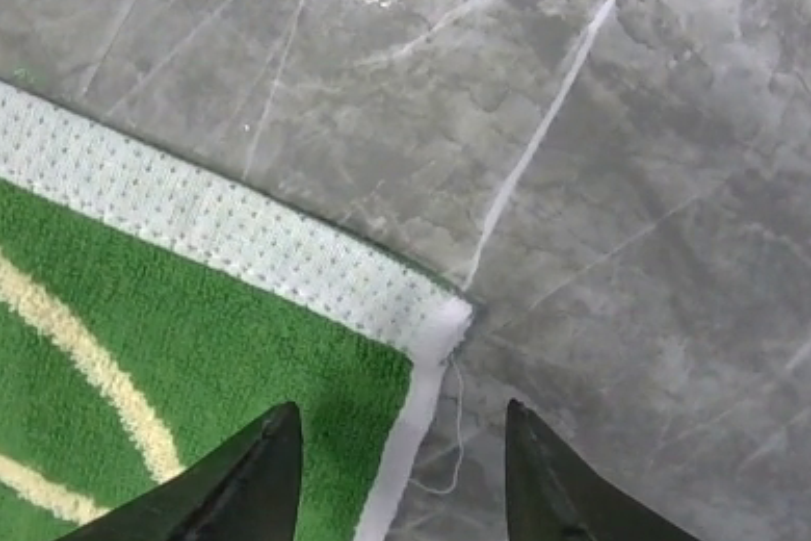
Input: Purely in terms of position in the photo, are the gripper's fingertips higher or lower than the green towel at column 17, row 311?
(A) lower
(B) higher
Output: A
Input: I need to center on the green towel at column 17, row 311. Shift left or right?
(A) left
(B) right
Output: A
